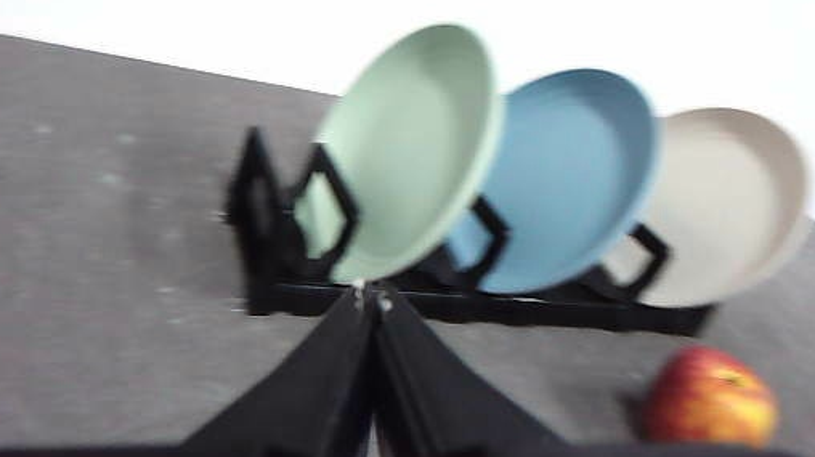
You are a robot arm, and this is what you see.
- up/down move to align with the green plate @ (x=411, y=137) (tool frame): 10.0 centimeters down.
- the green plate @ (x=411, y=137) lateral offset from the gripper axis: 2.9 centimeters right.
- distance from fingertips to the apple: 38.9 centimeters.
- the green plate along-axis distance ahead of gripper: 38.9 centimeters.
